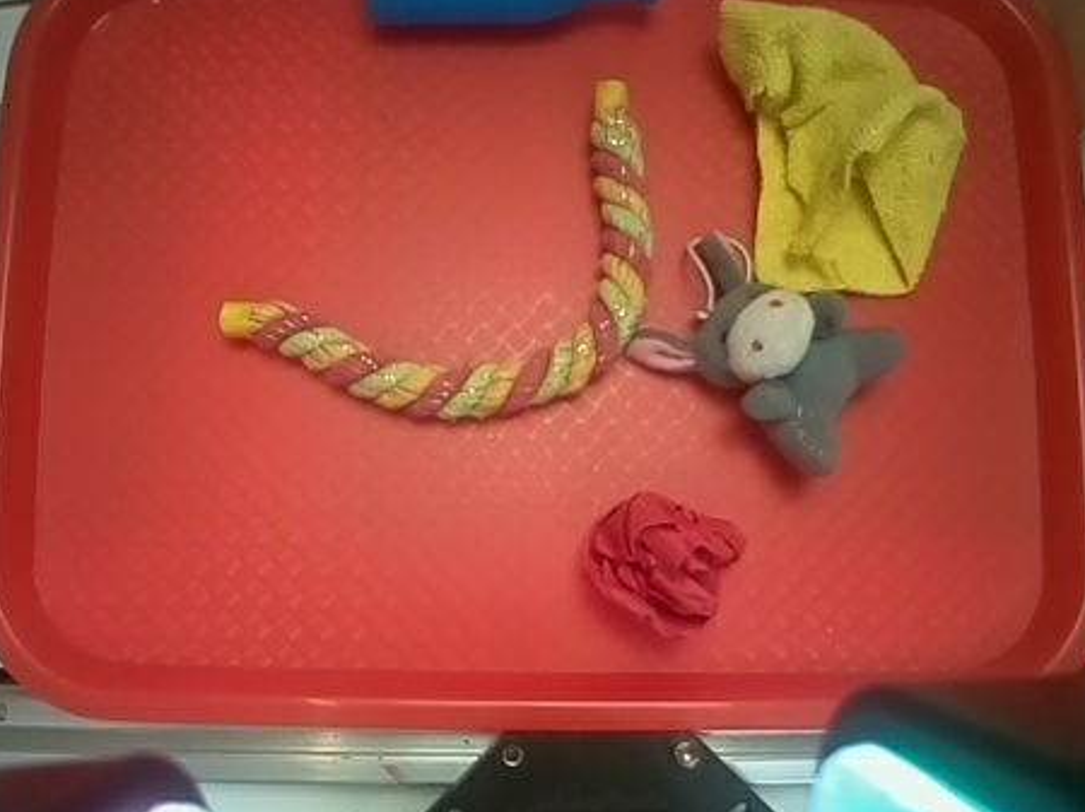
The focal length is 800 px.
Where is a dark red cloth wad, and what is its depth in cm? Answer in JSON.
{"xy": [664, 557], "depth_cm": 24.7}
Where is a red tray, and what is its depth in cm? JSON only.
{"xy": [283, 589], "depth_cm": 28.6}
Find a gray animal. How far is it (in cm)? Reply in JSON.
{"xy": [789, 357], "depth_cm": 25.5}
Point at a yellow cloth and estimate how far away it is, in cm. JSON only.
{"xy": [845, 157], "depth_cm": 25.7}
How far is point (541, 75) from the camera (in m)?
0.30
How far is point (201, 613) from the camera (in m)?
0.29
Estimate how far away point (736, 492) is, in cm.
28.8
